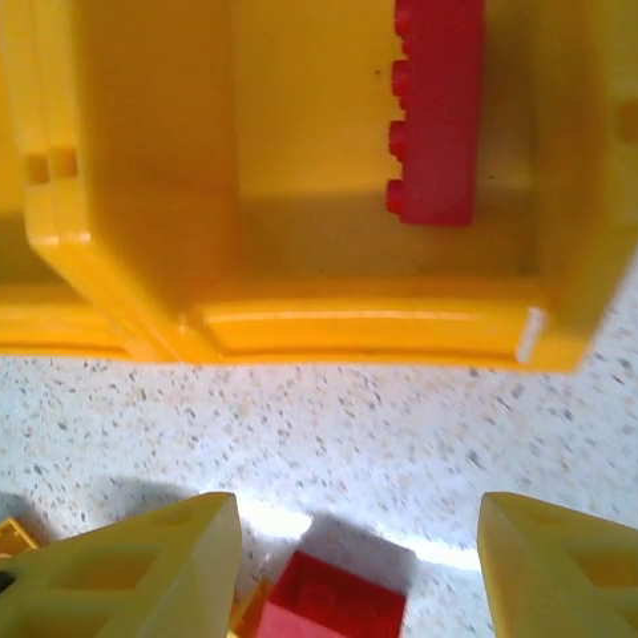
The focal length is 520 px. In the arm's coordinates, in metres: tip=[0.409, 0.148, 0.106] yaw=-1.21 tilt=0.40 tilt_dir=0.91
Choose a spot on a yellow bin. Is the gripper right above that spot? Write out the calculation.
Yellow bin: at (362, 332)
Spot straight below the gripper: (414, 389)
Gap right in the image ≈ -0.010 m
Gap up in the image ≈ 0.026 m
Image right, in the arm's axes = (cos(yaw), sin(yaw)) = (cos(-1.21), sin(-1.21)) = (0.353, -0.936)
Image up, in the arm's axes = (-sin(yaw), cos(yaw)) = (0.936, 0.353)
Move = gap right × image right + gap up × image up = -0.010 × (0.353, -0.936) + 0.026 × (0.936, 0.353) = (0.021, 0.019) m
New position = tip + move = (0.409, 0.148) + (0.021, 0.019) = (0.430, 0.167) m
Distance to move = √(0.021² + 0.019²) = 0.028 m
Lined up (within 0.02 m)? 0.028 ≥ 0.02, so no
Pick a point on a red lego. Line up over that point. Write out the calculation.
Red lego: at (436, 121)
Spot straight below the gripper: (414, 389)
Gap right in the image ≈ 0.010 m
Gap up in the image ≈ 0.082 m
Image right, in the arm's axes = (cos(yaw), sin(yaw)) = (cos(-1.21), sin(-1.21)) = (0.353, -0.936)
Image up, in the arm's axes = (-sin(yaw), cos(yaw)) = (0.936, 0.353)
Move = gap right × image right + gap up × image up = 0.010 × (0.353, -0.936) + 0.082 × (0.936, 0.353) = (0.080, 0.020) m
New position = tip + move = (0.409, 0.148) + (0.080, 0.020) = (0.489, 0.168) m
Distance to move = √(0.080² + 0.020²) = 0.082 m
Lined up before moving (within 0.02 m)? 0.082 ≥ 0.02, so no
